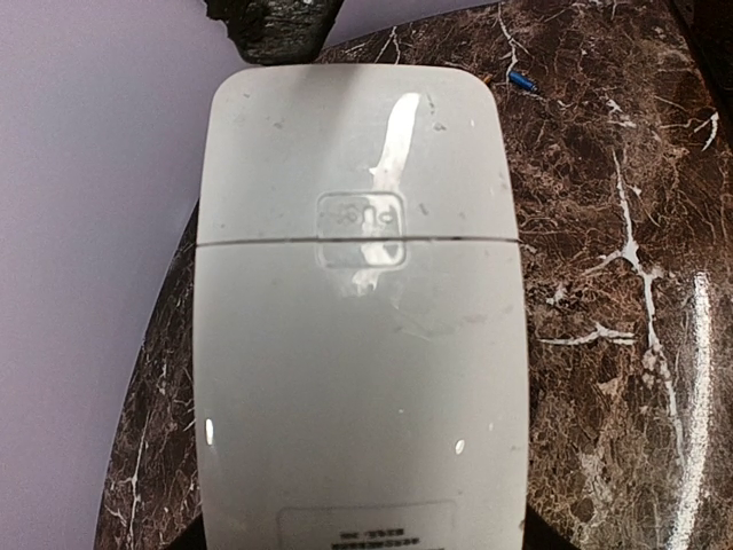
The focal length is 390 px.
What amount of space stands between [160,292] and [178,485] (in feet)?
0.961

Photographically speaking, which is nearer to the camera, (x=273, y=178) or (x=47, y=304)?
(x=273, y=178)

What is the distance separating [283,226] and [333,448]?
0.035 metres

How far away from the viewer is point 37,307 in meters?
0.417

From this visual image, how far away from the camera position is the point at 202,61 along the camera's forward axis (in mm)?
627

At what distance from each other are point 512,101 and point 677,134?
0.574 feet

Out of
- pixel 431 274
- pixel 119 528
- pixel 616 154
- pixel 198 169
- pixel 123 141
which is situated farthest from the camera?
pixel 198 169

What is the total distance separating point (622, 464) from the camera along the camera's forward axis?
195 millimetres

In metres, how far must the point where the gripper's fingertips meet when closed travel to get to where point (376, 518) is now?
0.043

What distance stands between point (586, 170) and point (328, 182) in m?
0.317

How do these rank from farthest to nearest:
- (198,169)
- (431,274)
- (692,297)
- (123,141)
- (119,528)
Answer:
(198,169), (123,141), (119,528), (692,297), (431,274)

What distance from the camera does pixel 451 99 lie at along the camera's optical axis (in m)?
0.066

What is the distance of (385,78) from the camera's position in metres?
0.066

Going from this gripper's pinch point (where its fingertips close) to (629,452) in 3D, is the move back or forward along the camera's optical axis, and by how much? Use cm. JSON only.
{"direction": "forward", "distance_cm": 10.3}

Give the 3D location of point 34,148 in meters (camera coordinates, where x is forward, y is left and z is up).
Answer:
(0.400, 0.450, 0.179)

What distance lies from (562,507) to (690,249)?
0.681 ft

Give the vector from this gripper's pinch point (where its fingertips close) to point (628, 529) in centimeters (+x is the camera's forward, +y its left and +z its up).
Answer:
(8.1, -17.2, -10.8)

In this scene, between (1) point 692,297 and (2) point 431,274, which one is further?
(1) point 692,297

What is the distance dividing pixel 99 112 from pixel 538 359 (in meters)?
0.651

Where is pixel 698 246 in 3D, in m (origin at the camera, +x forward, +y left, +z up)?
(0.218, -0.258, 0.022)

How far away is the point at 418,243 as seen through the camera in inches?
2.40

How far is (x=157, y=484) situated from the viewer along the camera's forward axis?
392 millimetres

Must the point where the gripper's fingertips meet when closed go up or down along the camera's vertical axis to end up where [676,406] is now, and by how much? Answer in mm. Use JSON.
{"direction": "down", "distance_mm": 32}

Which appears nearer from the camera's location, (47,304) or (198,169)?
(47,304)

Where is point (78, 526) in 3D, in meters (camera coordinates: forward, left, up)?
(0.422, 0.439, -0.394)

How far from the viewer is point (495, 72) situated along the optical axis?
39.4cm

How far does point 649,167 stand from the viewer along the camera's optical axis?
26.0cm
